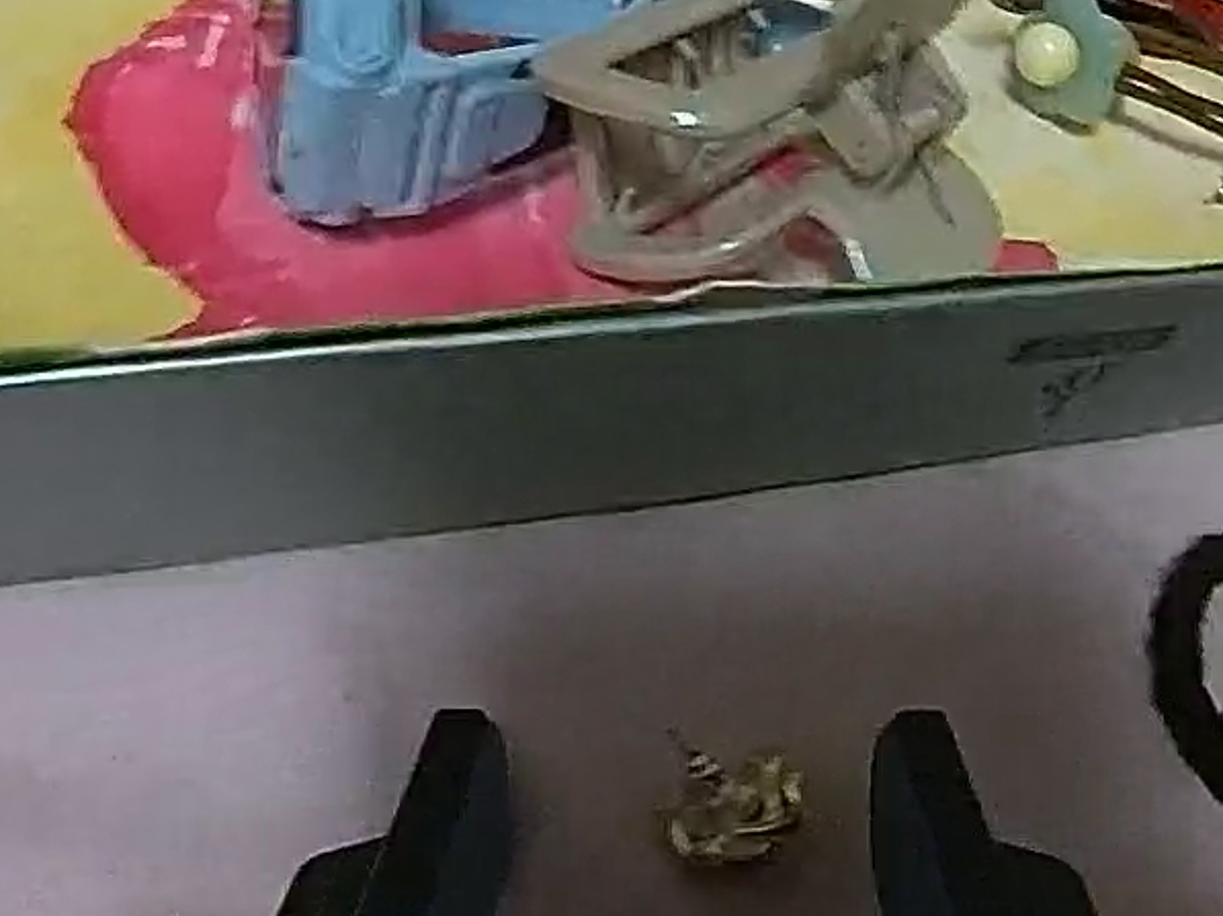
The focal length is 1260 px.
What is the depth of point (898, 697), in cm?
14.1
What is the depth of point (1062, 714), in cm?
14.2
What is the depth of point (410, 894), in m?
0.088
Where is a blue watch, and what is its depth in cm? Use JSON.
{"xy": [386, 56], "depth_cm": 15.4}
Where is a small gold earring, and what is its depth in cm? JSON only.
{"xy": [734, 814], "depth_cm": 12.5}
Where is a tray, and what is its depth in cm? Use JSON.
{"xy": [672, 445], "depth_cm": 14.4}
